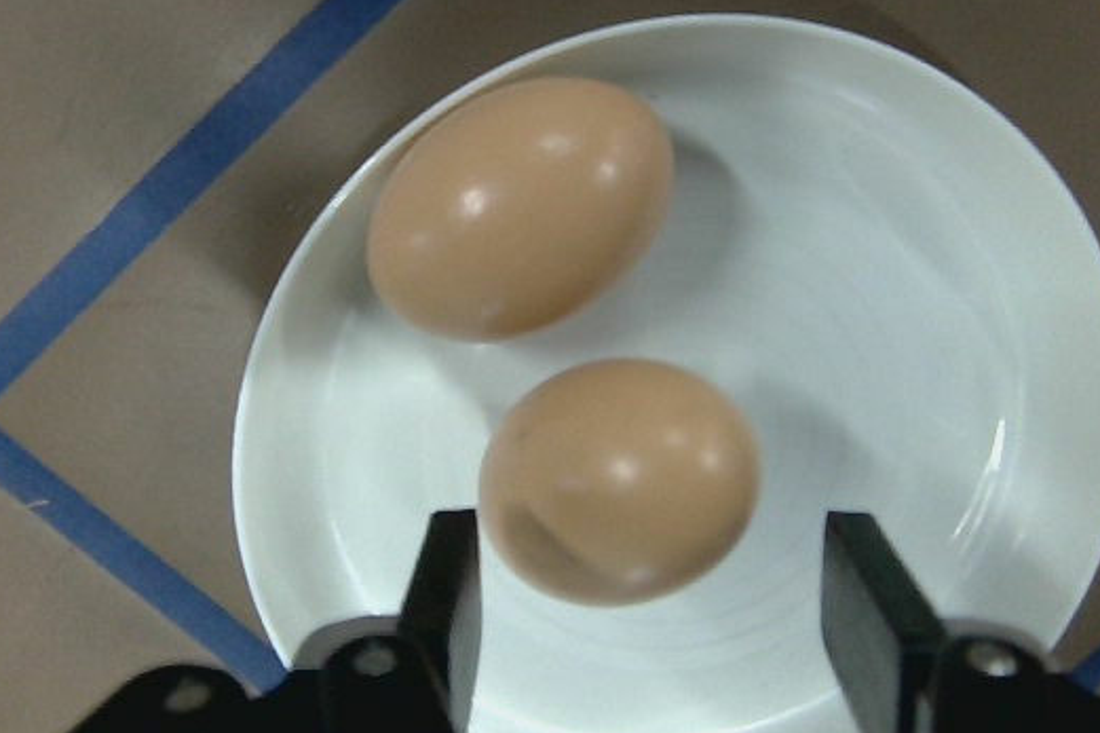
Question: What's the biggest dimension of the egg seen at (528,199)?
Answer: It's about 2.3 in long.

Question: To grasp the egg seen at (528,199), what opening width is needed?
Answer: I'd estimate 1.6 in.

Question: Which one is deeper in the image, the white plate or the egg seen at (528,199)?
Answer: The white plate is further.

Question: Based on this photo, what's the distance between the egg seen at (528,199) and the white plate seen at (875,262)?
Answer: roughly 3.3 in

